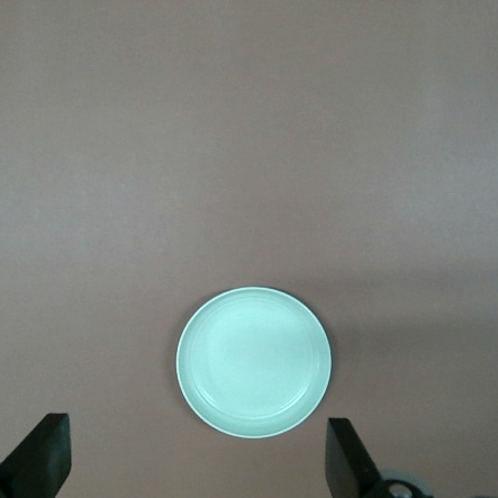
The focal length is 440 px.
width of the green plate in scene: 20 cm
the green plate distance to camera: 58 cm
